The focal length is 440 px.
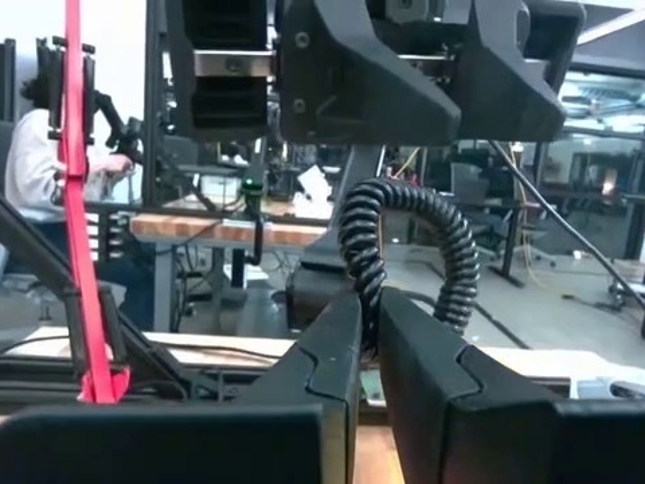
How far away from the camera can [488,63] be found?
0.16 metres

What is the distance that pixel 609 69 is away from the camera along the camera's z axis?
462.9cm

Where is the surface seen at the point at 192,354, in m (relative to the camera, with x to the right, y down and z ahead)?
(-0.150, 0.130, 0.513)

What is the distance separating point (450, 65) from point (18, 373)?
0.47 m

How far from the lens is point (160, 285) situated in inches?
57.31

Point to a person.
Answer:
[57,176]

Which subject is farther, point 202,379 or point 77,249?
point 202,379

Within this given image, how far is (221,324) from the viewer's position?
2.22m

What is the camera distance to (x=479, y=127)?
0.17m

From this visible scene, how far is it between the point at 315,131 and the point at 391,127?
0.134 feet

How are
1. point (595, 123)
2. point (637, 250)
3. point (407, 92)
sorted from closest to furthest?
point (407, 92), point (637, 250), point (595, 123)

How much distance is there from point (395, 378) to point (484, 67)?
13.2cm

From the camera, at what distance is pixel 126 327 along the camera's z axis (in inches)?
14.44

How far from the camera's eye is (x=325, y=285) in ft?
1.27

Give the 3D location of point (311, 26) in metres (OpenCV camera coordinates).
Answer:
(-0.004, -0.078, 0.158)

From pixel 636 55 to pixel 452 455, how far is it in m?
6.07

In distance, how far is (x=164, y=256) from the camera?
1455 mm

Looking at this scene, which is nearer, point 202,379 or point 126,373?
point 126,373
